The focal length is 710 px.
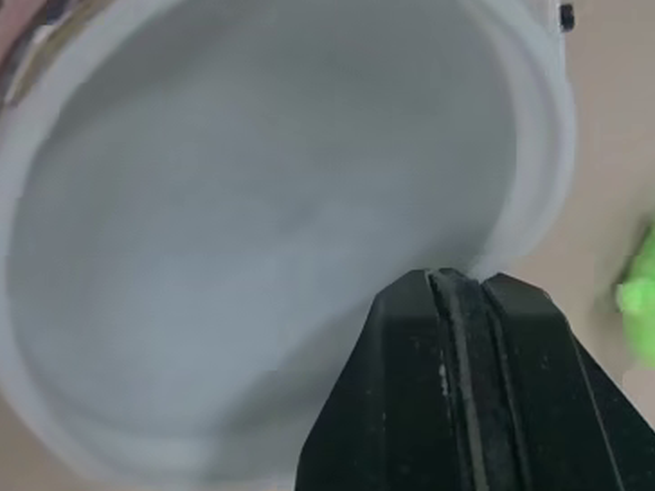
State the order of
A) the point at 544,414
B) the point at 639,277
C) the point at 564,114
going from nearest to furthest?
the point at 544,414 → the point at 564,114 → the point at 639,277

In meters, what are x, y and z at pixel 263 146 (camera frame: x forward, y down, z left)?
(0.103, -0.014, 0.009)

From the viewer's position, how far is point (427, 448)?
2.39 inches

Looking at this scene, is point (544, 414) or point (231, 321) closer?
point (544, 414)

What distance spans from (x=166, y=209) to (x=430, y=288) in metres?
0.04

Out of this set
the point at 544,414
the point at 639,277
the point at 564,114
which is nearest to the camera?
the point at 544,414

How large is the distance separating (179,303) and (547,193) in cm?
5.3

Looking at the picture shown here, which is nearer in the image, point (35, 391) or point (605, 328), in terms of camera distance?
point (35, 391)

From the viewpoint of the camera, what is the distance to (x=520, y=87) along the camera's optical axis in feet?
0.28

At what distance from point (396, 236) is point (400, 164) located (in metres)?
0.01

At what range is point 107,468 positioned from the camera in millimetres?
83

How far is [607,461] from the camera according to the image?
0.195 ft

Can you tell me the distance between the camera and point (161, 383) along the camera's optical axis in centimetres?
9.5

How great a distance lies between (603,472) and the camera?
0.06 m

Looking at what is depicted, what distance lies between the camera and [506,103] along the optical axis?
0.09 meters

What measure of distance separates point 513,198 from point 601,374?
3.3 cm

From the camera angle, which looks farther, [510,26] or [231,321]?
[231,321]

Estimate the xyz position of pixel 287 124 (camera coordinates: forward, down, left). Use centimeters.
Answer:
(10.1, -1.7, 0.6)

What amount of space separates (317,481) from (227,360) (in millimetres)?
42

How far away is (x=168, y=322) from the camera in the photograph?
10.0cm

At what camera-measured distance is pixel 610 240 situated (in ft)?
1.27

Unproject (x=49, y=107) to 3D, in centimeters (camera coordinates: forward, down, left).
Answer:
(6.7, -1.3, 2.5)
